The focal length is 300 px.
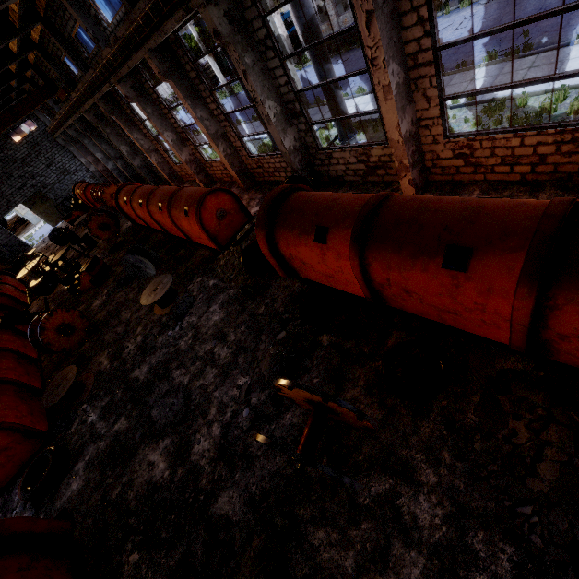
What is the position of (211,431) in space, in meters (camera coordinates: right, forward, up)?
(-1.96, 7.44, -3.57)

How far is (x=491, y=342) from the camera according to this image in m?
5.45

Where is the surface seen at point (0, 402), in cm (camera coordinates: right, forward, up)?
(-986, 1012, -385)

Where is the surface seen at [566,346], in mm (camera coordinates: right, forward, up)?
(4166, 4431, -851)

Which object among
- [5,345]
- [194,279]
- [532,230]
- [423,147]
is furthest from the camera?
[5,345]

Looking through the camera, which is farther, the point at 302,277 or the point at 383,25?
the point at 302,277

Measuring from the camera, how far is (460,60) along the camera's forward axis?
1397 cm

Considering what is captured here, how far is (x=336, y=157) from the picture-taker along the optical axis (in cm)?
1060

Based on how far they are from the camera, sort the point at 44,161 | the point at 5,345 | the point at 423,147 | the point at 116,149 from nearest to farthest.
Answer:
the point at 423,147
the point at 5,345
the point at 116,149
the point at 44,161

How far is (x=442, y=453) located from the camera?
16.1 feet

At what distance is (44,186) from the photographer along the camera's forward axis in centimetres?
3356

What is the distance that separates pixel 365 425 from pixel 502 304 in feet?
9.66

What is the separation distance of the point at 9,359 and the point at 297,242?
14.0 m

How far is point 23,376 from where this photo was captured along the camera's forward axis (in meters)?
12.3

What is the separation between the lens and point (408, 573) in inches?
167

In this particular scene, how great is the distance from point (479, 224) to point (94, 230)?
76.4ft

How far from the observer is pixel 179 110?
52.0 metres

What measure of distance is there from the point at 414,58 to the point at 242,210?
799cm

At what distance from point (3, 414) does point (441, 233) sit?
13.7 metres

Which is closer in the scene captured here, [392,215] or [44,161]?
[392,215]

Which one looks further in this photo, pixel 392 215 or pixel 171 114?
pixel 171 114

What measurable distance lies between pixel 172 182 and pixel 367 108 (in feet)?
45.5

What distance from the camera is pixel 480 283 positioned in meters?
4.66
